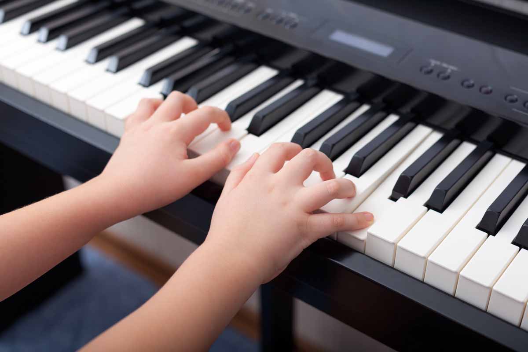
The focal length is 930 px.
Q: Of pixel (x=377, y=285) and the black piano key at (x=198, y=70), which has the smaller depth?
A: Should be pixel (x=377, y=285).
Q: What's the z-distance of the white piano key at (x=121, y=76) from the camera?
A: Looks like 0.863m.
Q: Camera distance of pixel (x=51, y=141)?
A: About 0.841m from the camera.
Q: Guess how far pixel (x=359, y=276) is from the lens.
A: It's about 0.679m away.
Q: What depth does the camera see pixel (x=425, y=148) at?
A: Roughly 0.773m from the viewpoint.
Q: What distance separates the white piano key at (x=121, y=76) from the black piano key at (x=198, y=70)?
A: About 0.072m.
